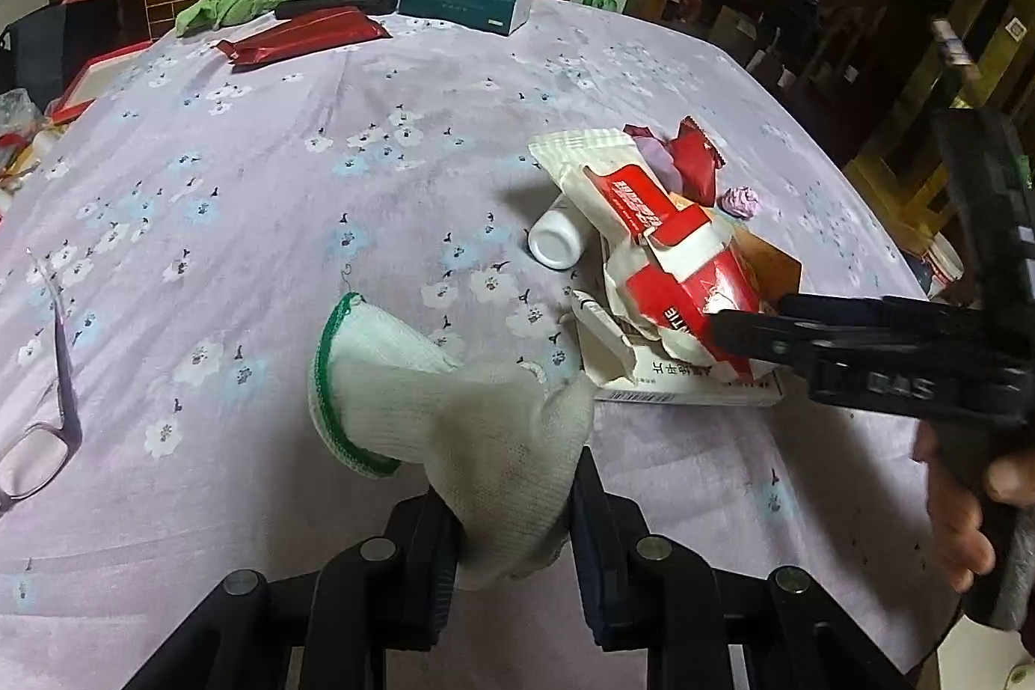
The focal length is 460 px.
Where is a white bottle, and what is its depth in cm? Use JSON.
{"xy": [558, 236], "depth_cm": 23.6}
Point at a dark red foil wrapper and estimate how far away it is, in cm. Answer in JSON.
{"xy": [330, 28], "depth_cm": 36.6}
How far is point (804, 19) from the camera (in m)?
1.988
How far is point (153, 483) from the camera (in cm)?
14.4
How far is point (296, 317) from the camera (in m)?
0.203
